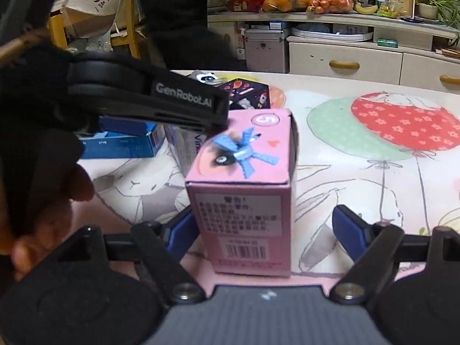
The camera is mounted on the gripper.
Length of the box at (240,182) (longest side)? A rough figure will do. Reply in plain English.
0.08 m, roughly.
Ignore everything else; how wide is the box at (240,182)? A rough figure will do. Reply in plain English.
Somewhere near 0.04 m.
